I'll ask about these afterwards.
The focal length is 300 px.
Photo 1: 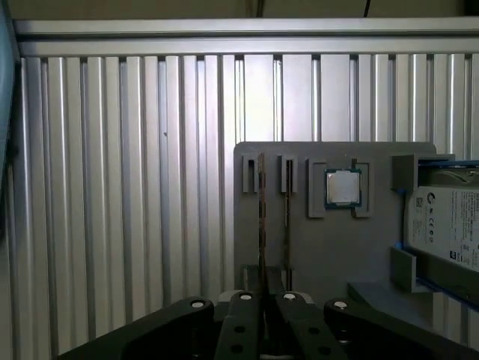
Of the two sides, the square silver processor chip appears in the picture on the right.
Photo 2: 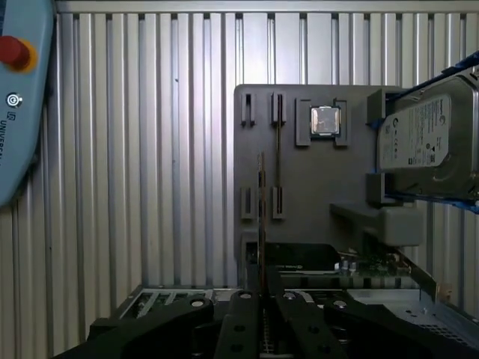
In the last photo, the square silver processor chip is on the right.
